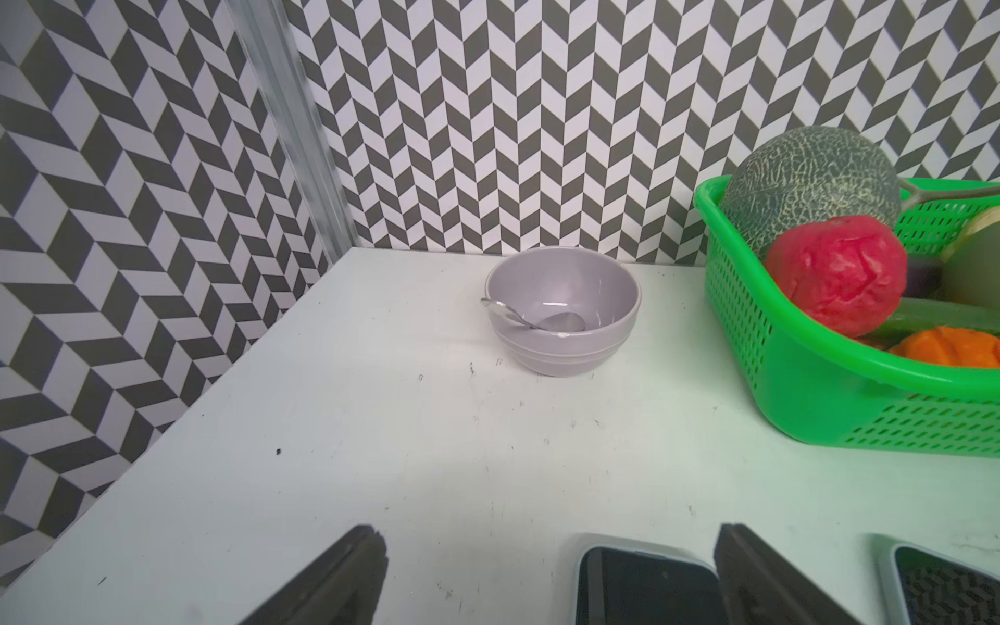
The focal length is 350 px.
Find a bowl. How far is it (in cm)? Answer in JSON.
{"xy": [562, 351], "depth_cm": 25.0}
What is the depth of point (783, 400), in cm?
22.8
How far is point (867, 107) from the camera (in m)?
0.33
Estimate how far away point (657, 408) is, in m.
0.26
